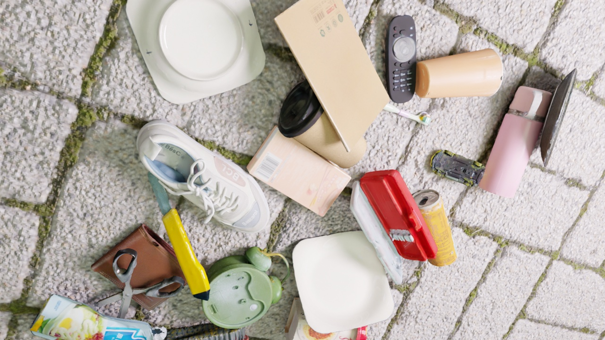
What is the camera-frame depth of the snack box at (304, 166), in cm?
70.2
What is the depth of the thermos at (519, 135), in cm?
78.3
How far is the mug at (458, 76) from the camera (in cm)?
70.5
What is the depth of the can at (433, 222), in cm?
80.9
